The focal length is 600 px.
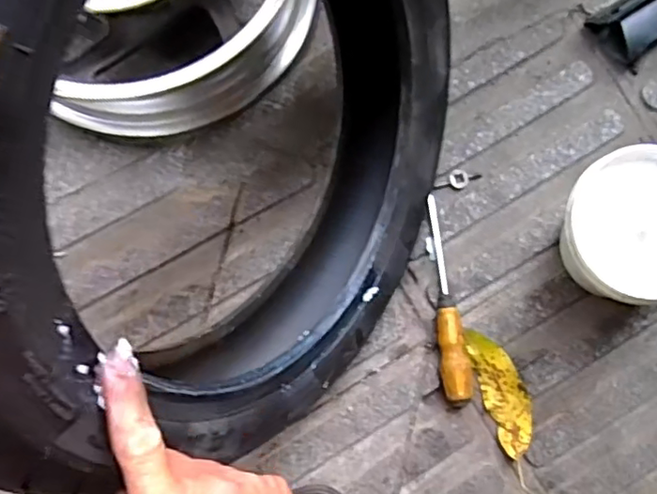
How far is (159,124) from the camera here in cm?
64.3

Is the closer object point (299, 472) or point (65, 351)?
point (65, 351)

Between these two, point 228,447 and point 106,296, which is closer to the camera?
point 228,447

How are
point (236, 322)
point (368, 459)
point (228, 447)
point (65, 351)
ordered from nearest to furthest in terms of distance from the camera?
point (65, 351), point (228, 447), point (236, 322), point (368, 459)

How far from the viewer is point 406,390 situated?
0.57m

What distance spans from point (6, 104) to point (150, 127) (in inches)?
15.86

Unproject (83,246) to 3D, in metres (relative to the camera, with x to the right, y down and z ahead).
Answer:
(-0.222, 0.003, 0.631)

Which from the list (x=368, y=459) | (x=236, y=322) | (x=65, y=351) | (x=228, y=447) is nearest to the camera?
(x=65, y=351)

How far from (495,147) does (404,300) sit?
18.0 cm

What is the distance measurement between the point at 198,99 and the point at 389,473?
1.323ft

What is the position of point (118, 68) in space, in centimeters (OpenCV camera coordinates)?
(-18.4, -16.3, 61.9)

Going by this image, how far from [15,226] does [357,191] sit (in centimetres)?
33.5

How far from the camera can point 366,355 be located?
1.925ft

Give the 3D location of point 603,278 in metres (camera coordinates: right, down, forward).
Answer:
(0.226, 0.026, 0.455)

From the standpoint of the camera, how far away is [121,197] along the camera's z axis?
0.64 metres

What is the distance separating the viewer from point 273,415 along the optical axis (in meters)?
0.45

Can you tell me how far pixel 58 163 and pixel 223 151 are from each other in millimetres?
159

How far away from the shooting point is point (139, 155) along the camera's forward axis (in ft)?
2.13

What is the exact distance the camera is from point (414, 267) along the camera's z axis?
23.58 inches

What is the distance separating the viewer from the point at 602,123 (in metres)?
0.58

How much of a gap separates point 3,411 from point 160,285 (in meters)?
0.34

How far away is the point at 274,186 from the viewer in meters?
0.63
